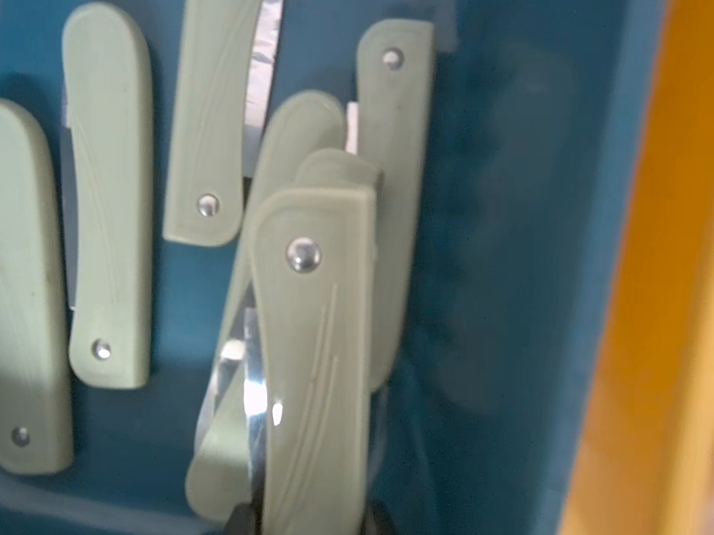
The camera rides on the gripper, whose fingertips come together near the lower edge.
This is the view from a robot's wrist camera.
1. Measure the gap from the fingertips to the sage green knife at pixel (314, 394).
Something like 0.034 m.
